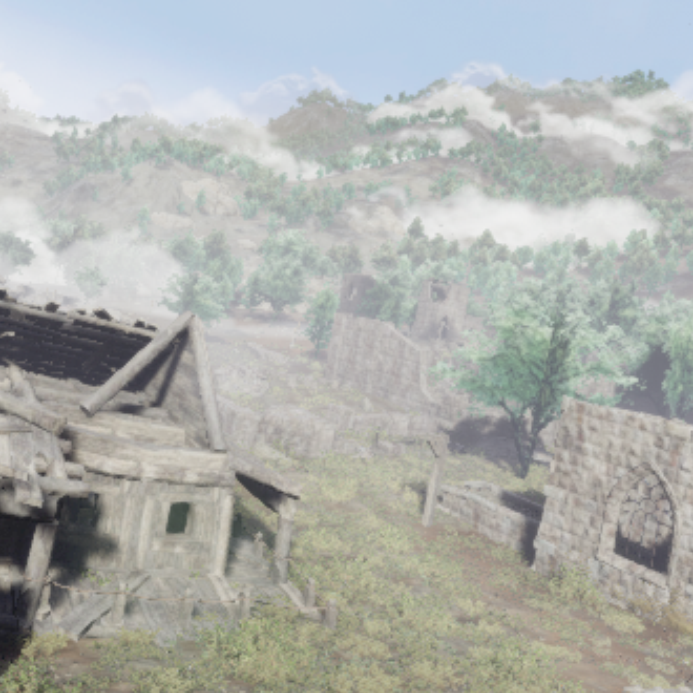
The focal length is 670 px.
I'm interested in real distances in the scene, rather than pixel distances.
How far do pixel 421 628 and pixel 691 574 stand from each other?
8.49 meters

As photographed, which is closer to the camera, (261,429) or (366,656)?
(366,656)

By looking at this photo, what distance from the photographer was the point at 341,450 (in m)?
38.3

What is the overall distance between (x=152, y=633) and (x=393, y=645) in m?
5.54

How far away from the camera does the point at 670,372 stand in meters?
47.1

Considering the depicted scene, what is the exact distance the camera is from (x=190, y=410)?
19.5m

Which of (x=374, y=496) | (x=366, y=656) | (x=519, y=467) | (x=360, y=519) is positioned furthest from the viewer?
(x=519, y=467)

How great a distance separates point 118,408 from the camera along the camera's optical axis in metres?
19.9

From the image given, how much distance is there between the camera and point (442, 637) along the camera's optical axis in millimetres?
17990

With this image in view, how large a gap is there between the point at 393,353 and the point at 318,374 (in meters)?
12.9

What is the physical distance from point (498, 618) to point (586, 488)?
5.96 m

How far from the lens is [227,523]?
17599 mm

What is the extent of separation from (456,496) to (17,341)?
17.7 m

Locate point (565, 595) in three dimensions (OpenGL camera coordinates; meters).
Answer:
(6.18, -7.15, -22.44)

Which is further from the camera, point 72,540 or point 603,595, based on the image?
point 603,595

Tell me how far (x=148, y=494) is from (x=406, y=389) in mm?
39054

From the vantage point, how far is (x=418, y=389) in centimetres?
5340

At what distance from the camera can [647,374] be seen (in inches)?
1988

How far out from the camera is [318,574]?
67.1ft

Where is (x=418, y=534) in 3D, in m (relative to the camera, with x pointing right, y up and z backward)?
(2.35, -6.68, -26.48)

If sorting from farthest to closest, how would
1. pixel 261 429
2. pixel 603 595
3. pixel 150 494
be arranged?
pixel 261 429 → pixel 603 595 → pixel 150 494

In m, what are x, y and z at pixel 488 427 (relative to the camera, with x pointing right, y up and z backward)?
(8.91, -5.05, -48.05)

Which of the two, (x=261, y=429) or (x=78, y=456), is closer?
(x=78, y=456)
